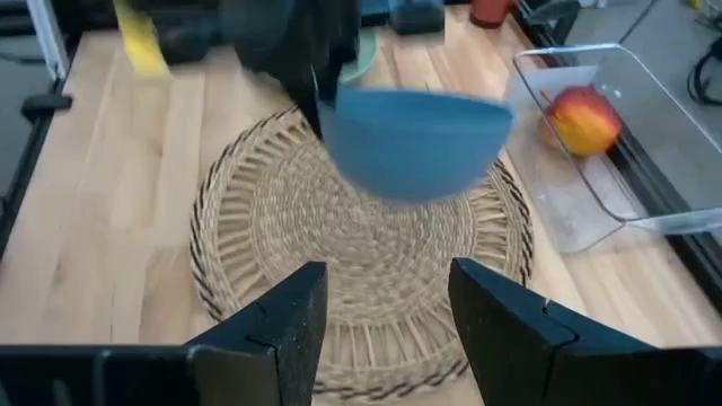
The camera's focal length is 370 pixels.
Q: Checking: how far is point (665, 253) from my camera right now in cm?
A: 41.0
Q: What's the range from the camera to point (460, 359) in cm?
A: 33.9
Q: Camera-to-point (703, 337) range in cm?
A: 36.2
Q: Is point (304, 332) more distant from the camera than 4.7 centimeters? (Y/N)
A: Y
